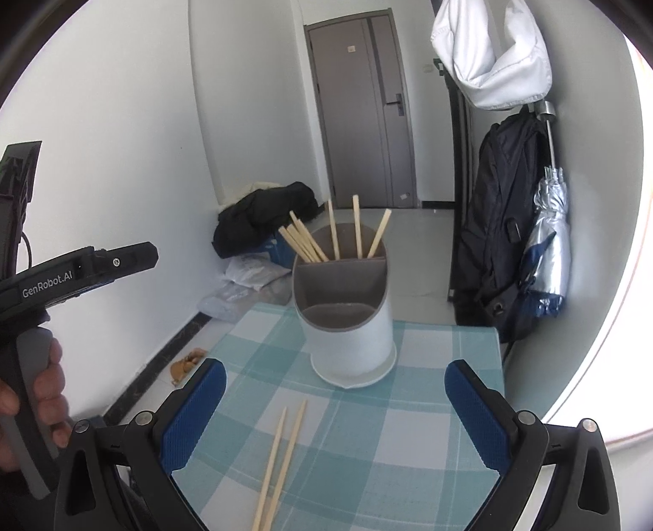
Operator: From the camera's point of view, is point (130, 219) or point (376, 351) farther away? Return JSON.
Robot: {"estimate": "point (130, 219)"}
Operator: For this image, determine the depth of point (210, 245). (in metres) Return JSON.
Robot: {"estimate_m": 1.25}
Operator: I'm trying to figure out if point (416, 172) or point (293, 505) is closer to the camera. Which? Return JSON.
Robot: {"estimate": "point (293, 505)"}
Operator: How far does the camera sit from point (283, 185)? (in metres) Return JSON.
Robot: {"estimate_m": 1.93}
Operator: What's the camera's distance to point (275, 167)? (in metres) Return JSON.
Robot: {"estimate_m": 1.79}
